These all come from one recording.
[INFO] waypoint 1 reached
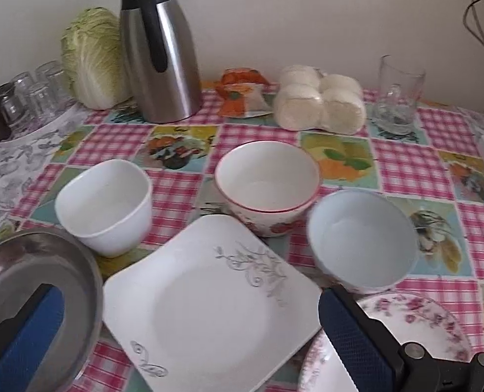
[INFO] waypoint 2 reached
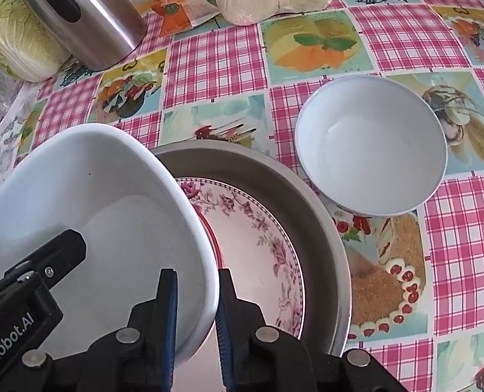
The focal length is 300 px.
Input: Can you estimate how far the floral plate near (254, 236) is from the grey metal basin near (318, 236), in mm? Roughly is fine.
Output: 48 millimeters.
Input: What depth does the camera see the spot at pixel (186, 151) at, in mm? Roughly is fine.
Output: 230 millimeters.
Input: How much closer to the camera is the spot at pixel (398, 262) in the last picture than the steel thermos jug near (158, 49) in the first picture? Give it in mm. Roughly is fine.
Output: 171 millimeters.
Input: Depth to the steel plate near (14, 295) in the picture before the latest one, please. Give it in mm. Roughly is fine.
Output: 278 millimeters.
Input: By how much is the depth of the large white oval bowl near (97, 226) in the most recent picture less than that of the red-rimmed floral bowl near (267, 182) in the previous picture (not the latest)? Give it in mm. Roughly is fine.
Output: 241 millimeters.
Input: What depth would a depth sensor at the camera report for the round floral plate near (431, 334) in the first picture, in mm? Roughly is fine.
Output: 233 millimeters.
